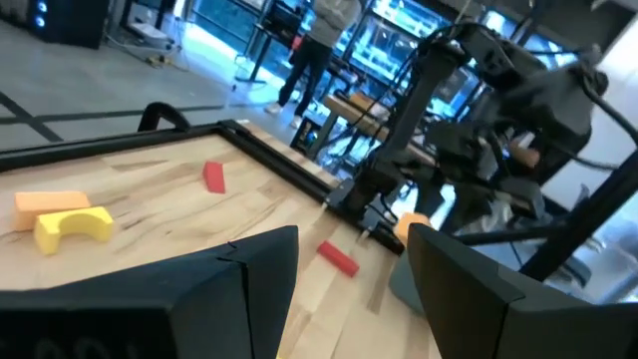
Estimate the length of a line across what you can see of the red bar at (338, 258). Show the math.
Real span ≈ 7.7 cm
Edges: (321, 244), (356, 272)
Apparent span = √((356 − 321)² + (272 − 244)²) = 45 px
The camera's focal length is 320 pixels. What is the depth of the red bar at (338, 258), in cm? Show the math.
Distance from the camera = focal length × real span ÷ apparent span = 320 × 7.7 ÷ 45 = 54.8 cm
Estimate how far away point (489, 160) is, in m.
0.373
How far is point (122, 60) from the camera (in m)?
3.225
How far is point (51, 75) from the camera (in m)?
2.339
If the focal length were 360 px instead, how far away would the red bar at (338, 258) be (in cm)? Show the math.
Distance from the camera = focal length × real span ÷ apparent span = 360 × 7.7 ÷ 45 = 61.6 cm
